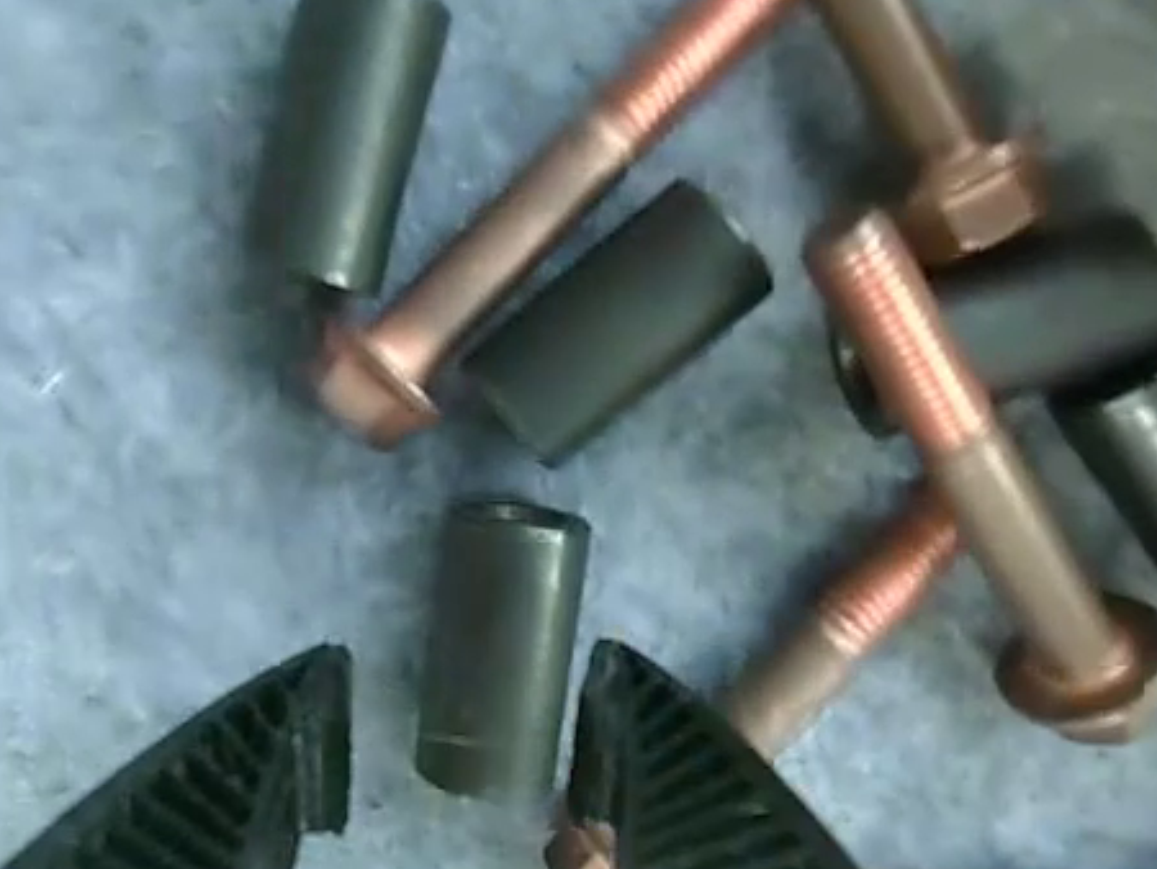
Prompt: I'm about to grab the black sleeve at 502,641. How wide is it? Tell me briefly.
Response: I'd put it at 18 mm.

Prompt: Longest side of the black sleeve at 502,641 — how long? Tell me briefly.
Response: It's 36 mm long.

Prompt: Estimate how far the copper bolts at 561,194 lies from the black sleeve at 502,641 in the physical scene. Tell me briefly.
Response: Roughly 53 mm in a straight line.

